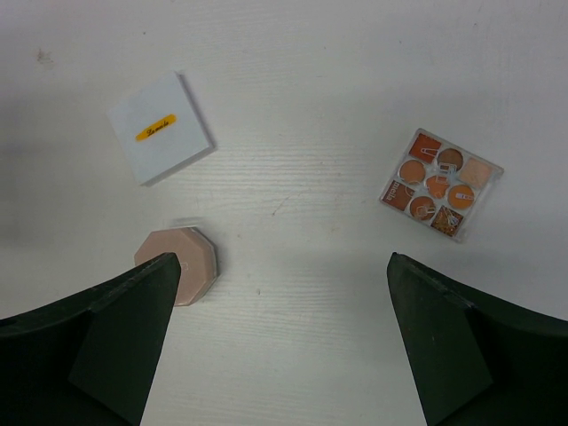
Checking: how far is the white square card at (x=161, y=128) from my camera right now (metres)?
Somewhere near 0.302m.
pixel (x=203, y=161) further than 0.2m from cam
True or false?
True.
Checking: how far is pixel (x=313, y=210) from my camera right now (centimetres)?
Depth: 28.9cm.
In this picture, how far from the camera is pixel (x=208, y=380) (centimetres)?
Roughly 30.8cm.
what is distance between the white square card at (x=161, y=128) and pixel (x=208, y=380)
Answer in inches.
It comes to 8.9in.
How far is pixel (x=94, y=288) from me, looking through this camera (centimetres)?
Roughly 10.1cm from the viewpoint.
